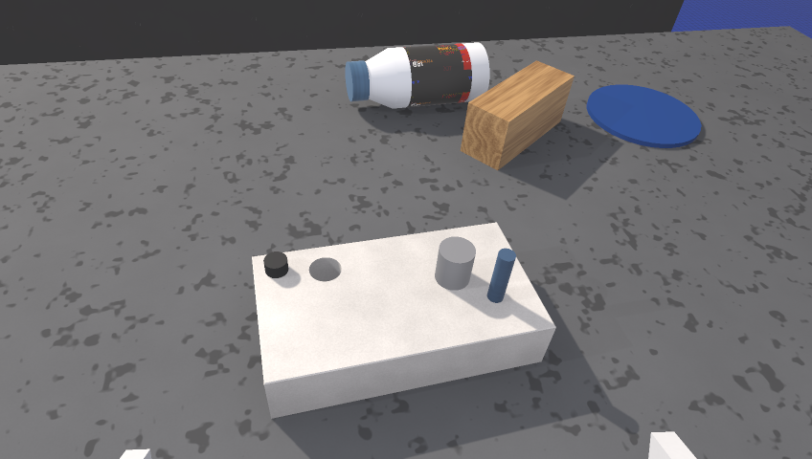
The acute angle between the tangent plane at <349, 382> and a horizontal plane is 90 degrees.
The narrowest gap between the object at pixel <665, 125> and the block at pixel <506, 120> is 2.9 centimetres.
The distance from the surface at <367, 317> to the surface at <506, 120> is 18.1 centimetres.
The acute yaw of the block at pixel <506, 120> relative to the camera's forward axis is 37 degrees.
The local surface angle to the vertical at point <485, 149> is 0 degrees.
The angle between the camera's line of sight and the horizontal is 44 degrees.
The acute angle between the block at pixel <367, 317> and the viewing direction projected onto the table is 71 degrees.
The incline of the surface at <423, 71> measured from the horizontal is 52 degrees.
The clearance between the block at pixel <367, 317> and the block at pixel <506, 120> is 8.8 centimetres.
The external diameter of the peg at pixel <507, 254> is 0.8 centimetres.
